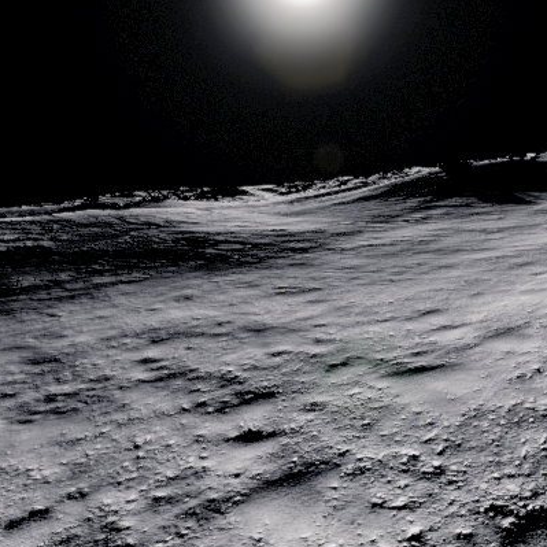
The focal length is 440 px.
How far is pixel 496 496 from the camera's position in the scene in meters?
3.74

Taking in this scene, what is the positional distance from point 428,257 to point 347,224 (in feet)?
30.7

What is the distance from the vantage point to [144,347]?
10.1m

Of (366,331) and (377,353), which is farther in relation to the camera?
(366,331)

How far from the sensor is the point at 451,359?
6400mm

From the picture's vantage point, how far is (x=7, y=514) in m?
5.48

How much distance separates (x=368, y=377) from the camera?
6.69 meters

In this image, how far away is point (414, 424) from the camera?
509cm

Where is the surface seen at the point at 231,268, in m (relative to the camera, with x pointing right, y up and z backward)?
(-1.46, 0.31, -16.77)

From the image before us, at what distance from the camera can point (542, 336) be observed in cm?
623

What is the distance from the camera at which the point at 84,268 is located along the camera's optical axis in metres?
19.1

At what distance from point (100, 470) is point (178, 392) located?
73.2 inches

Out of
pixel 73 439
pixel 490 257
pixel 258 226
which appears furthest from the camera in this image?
pixel 258 226

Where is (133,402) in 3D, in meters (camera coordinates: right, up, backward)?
(-2.09, -1.92, -7.62)

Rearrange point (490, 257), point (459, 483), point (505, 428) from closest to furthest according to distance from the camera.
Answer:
1. point (459, 483)
2. point (505, 428)
3. point (490, 257)

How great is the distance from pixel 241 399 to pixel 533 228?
14.7 metres

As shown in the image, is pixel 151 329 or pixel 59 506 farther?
pixel 151 329

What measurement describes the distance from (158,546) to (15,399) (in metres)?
5.41

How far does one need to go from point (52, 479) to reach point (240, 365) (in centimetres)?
312

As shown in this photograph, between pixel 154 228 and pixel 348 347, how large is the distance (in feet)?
64.4

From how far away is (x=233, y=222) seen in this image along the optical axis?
27.7 meters

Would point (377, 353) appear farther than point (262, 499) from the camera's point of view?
Yes

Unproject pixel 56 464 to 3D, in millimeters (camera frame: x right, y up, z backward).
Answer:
(-2576, -2257, -6271)
